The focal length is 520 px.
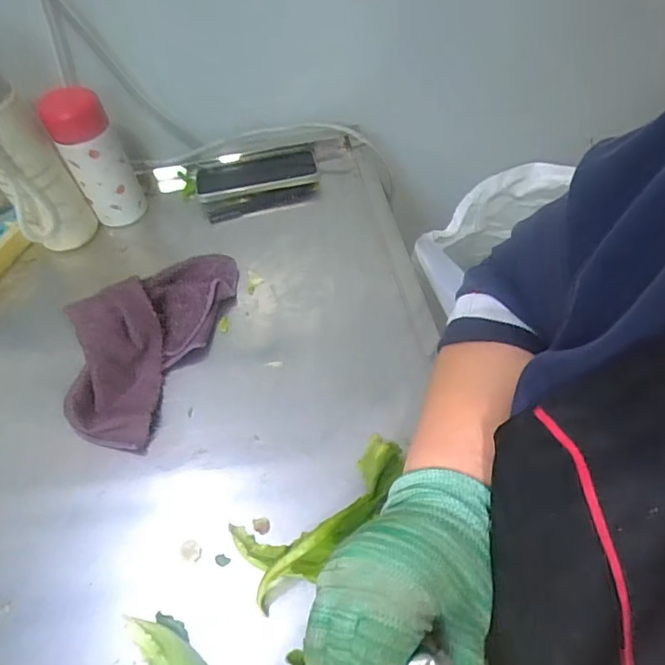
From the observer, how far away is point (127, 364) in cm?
51.1

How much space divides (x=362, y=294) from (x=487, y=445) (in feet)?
1.070

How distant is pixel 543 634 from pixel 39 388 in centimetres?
51.5

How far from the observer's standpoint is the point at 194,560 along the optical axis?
1.423ft

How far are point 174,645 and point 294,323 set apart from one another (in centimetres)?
31.2

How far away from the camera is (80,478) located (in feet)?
1.589

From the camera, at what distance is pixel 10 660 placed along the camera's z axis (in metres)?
0.406

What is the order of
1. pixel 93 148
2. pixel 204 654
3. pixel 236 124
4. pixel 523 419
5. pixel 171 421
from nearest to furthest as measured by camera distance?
1. pixel 523 419
2. pixel 204 654
3. pixel 171 421
4. pixel 93 148
5. pixel 236 124

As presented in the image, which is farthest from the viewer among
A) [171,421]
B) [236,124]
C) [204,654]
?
[236,124]

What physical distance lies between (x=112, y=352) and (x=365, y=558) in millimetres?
370

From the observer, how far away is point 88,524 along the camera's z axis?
0.462m

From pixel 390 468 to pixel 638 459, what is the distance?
255 millimetres

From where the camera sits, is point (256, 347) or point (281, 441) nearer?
point (281, 441)

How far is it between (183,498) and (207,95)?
485 millimetres

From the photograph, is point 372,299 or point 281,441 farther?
point 372,299

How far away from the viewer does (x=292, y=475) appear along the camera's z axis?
0.472m

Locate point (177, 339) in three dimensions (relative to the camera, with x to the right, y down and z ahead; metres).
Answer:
(-0.165, 0.007, 0.552)

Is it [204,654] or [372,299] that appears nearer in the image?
[204,654]

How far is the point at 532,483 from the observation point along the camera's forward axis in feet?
0.742

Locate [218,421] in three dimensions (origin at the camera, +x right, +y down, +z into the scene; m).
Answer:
(-0.111, 0.086, 0.503)

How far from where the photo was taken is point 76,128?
56.8 cm

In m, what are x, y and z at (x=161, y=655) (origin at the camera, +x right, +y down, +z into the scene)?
(-0.124, 0.233, 0.374)

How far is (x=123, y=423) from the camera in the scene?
1.614ft
